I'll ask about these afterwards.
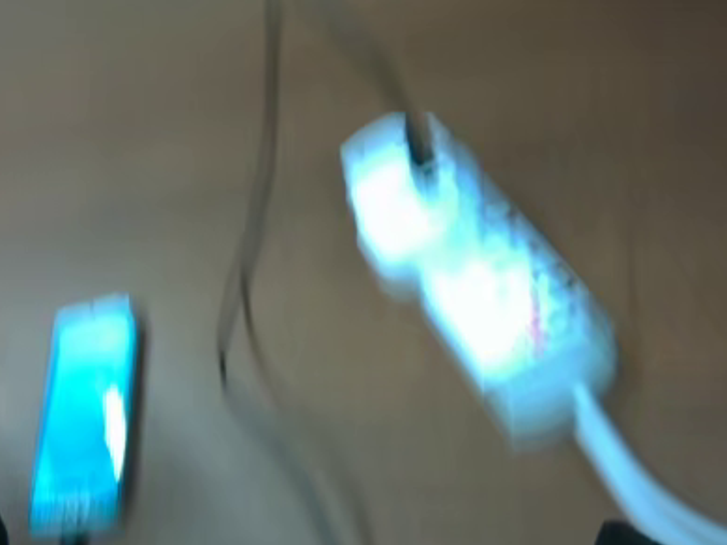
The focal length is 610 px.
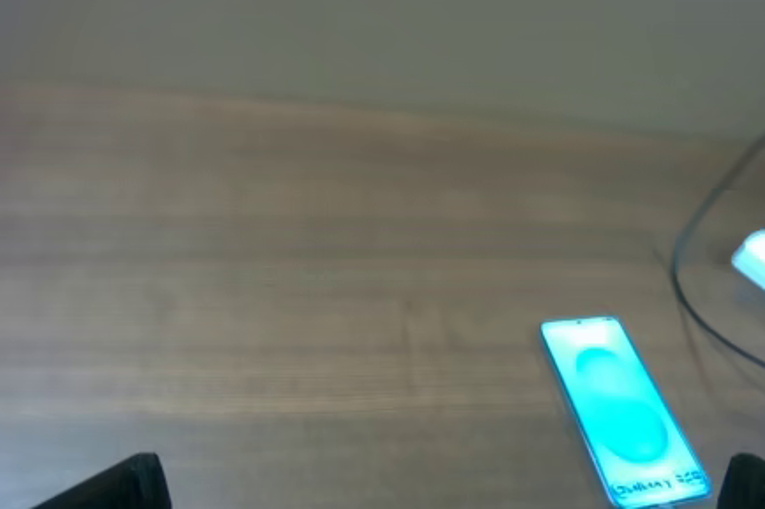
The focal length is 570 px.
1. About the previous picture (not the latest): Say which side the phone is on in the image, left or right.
Left.
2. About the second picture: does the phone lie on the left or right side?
Right.
